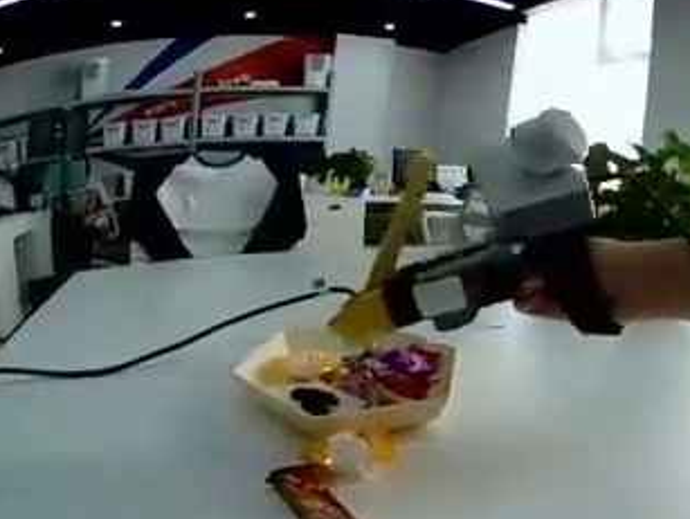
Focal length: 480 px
[request] The potted plant at (666, 183) is how far from the camera?
A: 182 mm
B: 90 mm
C: 742 mm
D: 367 mm
[reply] C: 742 mm
[request] Report the depth value at the small yellow sweet at (351, 457).
A: 503 mm
B: 308 mm
[reply] B: 308 mm
[request] Who's farther from the camera here, the surface at (286, 95) or the brown bar at (322, 508)?
A: the brown bar at (322, 508)
B: the surface at (286, 95)
[reply] B: the surface at (286, 95)
[request] Tell me the distance from the camera to the surface at (140, 88).
A: 4630 mm
B: 6899 mm
[reply] A: 4630 mm
[request] What distance is the surface at (547, 180) from the camera at?
A: 255 mm
B: 405 mm
[reply] A: 255 mm
[request] Compute the depth difference, the surface at (457, 66) minus the surface at (441, 290).
A: 1349 mm
B: 729 mm
C: 2497 mm
D: 4622 mm
[reply] D: 4622 mm
[request] Are the camera and the surface at (371, 513) more than 500 mm apart?
A: No
B: Yes
[reply] A: No
